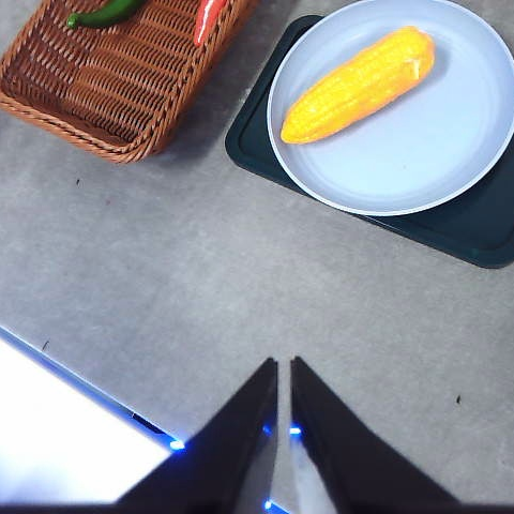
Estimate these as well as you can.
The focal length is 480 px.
Suppose the image is cut in two down the middle and only the left piece is saved. Is the plate at (x=412, y=155) in the saved piece?
Answer: No.
Which side of the image is free of the plate at (x=412, y=155), left or right?
Answer: Left.
